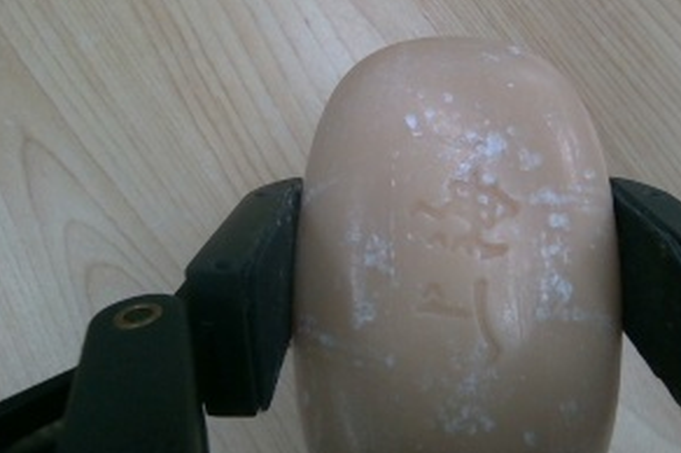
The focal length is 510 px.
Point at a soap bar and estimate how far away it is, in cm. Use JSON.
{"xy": [458, 323], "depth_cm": 6.8}
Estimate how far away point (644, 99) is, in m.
0.175
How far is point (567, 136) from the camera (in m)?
0.077
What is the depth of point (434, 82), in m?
0.076
